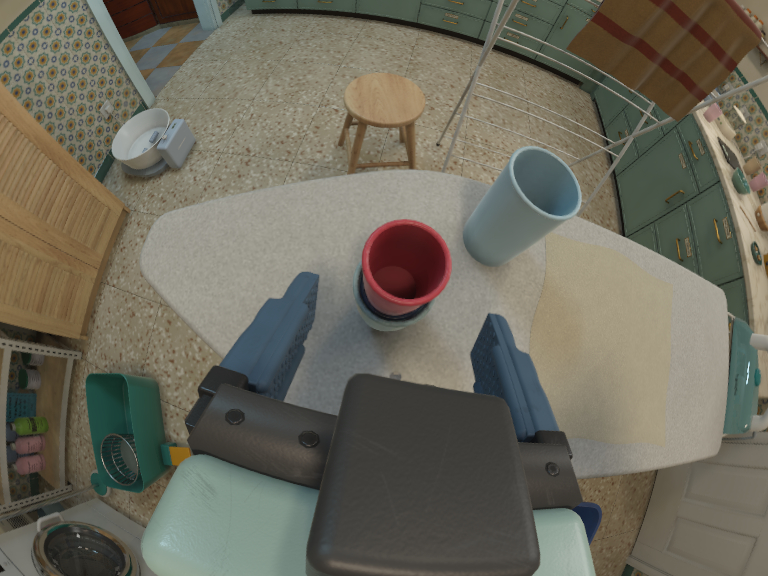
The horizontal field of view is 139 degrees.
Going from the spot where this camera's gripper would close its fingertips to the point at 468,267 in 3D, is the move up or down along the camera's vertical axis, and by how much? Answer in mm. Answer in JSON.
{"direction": "up", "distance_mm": 39}

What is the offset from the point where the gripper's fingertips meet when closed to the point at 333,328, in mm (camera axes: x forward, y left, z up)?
(175, 62, -29)

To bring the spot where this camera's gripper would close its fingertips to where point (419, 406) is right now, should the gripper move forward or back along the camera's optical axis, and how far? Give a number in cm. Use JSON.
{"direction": "back", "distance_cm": 10.8}

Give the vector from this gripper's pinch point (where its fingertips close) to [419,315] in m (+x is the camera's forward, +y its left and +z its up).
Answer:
(0.094, -0.021, -0.008)

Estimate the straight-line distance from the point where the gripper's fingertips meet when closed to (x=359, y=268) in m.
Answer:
0.107

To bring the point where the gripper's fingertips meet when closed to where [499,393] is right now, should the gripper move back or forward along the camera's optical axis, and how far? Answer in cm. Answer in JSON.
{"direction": "back", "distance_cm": 4.3}

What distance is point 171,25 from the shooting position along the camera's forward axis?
166.2cm

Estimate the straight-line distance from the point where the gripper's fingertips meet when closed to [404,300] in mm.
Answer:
34

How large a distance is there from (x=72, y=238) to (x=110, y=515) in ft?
4.157

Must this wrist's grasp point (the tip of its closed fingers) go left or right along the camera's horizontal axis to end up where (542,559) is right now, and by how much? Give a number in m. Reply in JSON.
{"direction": "right", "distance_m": 0.024}

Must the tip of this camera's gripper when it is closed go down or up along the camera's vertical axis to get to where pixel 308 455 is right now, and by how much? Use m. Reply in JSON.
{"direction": "down", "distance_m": 0.021}

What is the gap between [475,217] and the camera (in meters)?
0.326

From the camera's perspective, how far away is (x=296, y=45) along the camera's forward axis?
5.306ft

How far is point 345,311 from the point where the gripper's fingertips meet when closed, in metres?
0.188

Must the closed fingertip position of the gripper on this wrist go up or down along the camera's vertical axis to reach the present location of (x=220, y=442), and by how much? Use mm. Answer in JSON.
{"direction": "down", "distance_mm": 18}

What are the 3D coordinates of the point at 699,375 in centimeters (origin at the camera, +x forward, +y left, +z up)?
(36.4, -59.3, -16.5)

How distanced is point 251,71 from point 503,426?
218.6 centimetres

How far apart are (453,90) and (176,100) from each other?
5.659 feet

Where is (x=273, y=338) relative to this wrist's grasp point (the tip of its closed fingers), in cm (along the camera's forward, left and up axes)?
(-5.4, 4.6, -0.3)

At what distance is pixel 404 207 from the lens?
376 millimetres
